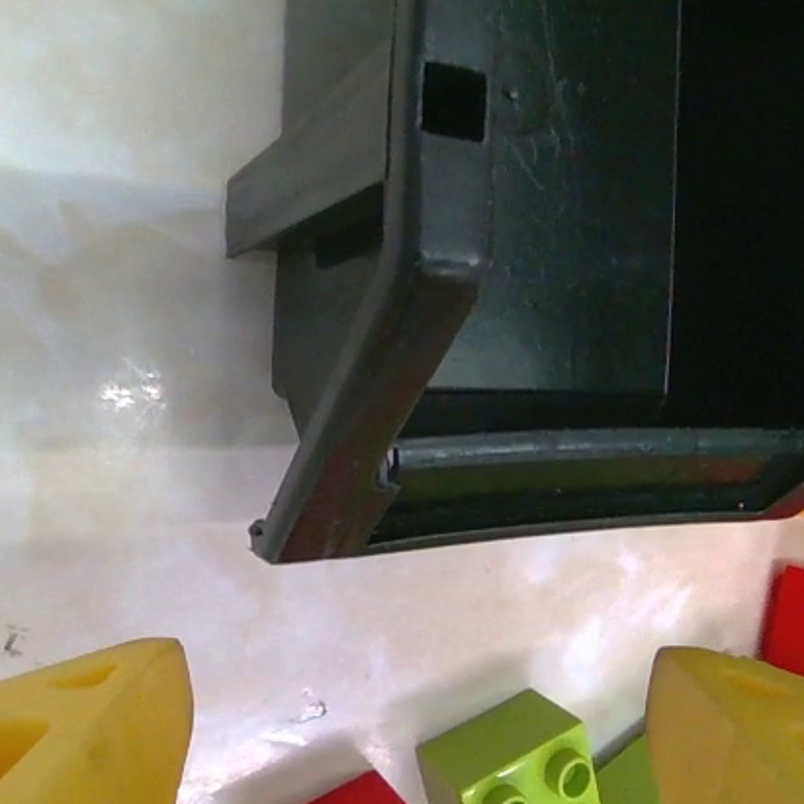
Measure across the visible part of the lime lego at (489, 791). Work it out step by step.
True size ≈ 3.5 cm
Opposite edges: (429, 802), (595, 773)
Size in the image = √((595 - 429)² + (802 - 773)²) = 169 px
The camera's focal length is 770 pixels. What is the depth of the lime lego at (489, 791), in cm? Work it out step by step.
Distance from the camera = focal length · true size / size in the image = 770 · 3.5 / 169 = 15.9 cm
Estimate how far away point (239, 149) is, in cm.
14.2
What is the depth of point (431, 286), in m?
0.075
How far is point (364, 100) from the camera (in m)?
0.081
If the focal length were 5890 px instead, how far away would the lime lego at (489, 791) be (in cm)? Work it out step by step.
Distance from the camera = focal length · true size / size in the image = 5890 · 3.5 / 169 = 122.0 cm
